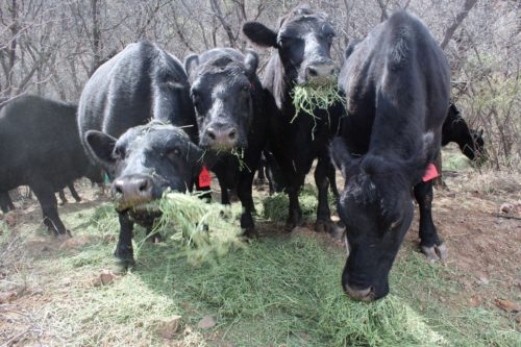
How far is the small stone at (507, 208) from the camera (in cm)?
541.4
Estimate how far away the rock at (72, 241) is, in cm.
518.4
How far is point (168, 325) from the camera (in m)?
3.30
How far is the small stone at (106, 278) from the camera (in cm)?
400.4
